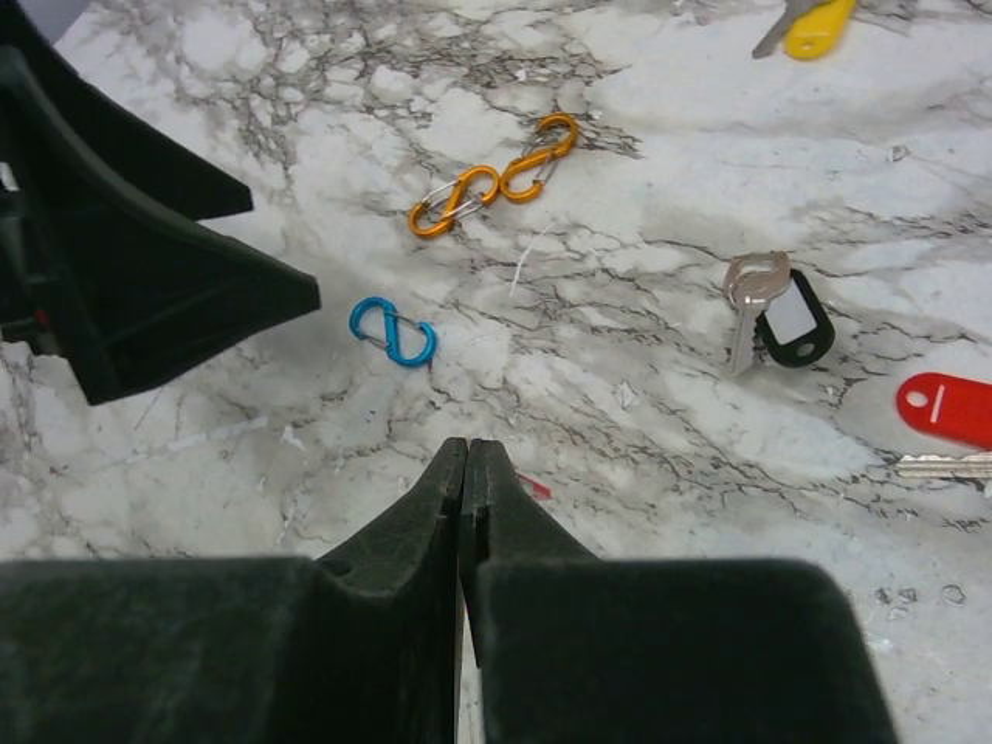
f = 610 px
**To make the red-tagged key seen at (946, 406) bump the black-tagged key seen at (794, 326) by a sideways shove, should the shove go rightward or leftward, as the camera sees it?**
leftward

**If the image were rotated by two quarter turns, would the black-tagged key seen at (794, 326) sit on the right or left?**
left

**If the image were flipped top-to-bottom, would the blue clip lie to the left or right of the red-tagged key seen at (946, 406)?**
left

